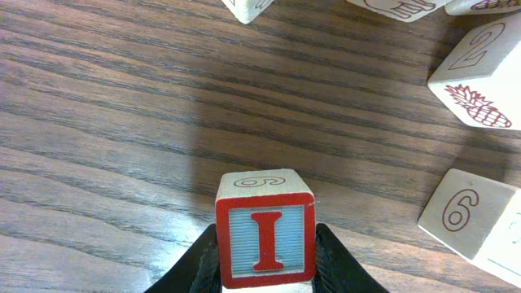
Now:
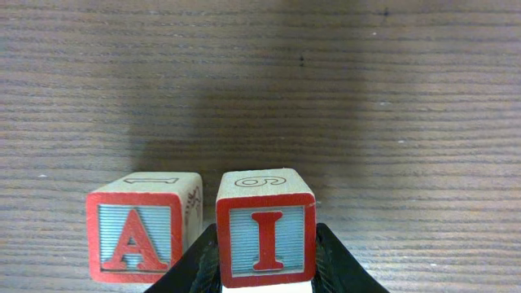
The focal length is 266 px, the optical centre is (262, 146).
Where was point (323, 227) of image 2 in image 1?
on the gripper
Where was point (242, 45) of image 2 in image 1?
out of view
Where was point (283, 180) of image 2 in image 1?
moved
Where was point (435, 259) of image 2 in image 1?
out of view
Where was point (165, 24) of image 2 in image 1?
out of view
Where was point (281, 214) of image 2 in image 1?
moved
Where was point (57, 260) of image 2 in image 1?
out of view
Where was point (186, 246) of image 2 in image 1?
on the gripper
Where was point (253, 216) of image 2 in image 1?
moved
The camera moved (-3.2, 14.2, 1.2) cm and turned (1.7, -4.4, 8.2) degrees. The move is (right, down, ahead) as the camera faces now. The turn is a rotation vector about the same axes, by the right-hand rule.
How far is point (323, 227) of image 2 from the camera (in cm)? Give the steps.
Match in image 1: it moves with the camera, so can't triangulate
Depth ≈ 8.8 cm
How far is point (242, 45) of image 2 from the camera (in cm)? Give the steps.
Match in image 1: out of view, so can't triangulate
Depth ≈ 10.4 cm
